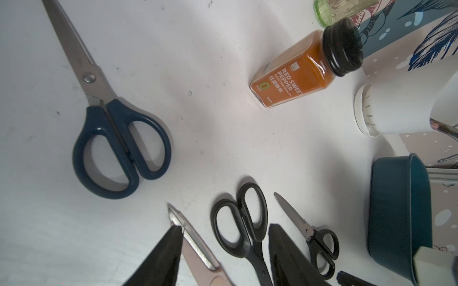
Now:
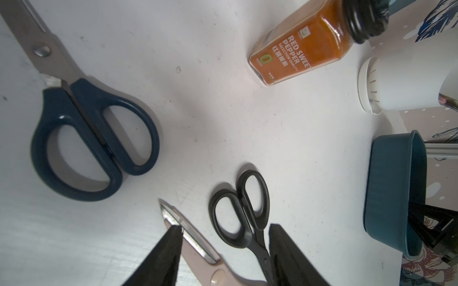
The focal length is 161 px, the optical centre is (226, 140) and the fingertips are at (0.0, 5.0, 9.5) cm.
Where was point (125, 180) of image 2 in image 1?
[141, 183]
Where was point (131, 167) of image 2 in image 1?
[146, 172]
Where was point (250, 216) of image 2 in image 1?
[249, 226]
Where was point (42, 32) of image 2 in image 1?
[90, 65]
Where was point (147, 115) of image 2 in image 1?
[163, 130]
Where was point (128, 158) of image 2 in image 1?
[145, 164]
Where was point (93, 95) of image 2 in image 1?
[122, 112]
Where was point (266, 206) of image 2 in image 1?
[265, 218]
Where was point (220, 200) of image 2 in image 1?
[221, 208]
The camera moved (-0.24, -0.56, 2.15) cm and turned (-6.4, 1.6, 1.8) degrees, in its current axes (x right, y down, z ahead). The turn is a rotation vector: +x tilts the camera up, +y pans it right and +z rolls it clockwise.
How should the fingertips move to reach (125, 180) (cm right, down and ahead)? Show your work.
Match in image 1: (141, 183)
Lens distortion: small
With the camera's turn undone = (141, 183) rotated by (6.4, -1.6, -1.8) degrees = (138, 167)
Disparity in x = 138 - 125 = 13 px
Pixels from centre = 138 - 226 = -88 px
Depth = (focal length × move right - pixels from centre × move ahead) / disparity = (161 × (-0.24) - (-88) × 2.15) / 13 = (-38.64 - (-189.2)) / 13 = 150.56 / 13 = 11.6 cm
Right of the camera ≈ -7.3 cm
Down from the camera ≈ 2.7 cm
From the fingertips = (right, down, depth) - fingertips = (-7.3, 2.7, 11.6) - (0.0, 5.0, 9.5) = (-7.3, -2.3, 2.1) cm
Would closing now pinch that exact spot? no
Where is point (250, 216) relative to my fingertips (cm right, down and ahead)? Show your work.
Match in image 1: (249, 226)
Lens distortion: small
With the camera's turn undone = (249, 226) rotated by (6.4, -1.6, -1.8) degrees = (246, 203)
Disparity in y = 203 - 216 = -13 px
Pixels from centre = 203 - 140 = 63 px
Depth = (focal length × move down - pixels from centre × move ahead) / disparity = (161 × (-0.56) - 63 × 2.15) / (-13) = (-90.16 - 135.45) / (-13) = -225.61 / (-13) = 17.4 cm
Right of the camera ≈ 2.6 cm
Down from the camera ≈ 7.7 cm
From the fingertips = (right, down, depth) - fingertips = (2.6, 7.7, 17.4) - (0.0, 5.0, 9.5) = (2.6, 2.7, 7.9) cm
Would closing now pinch that exact spot? no
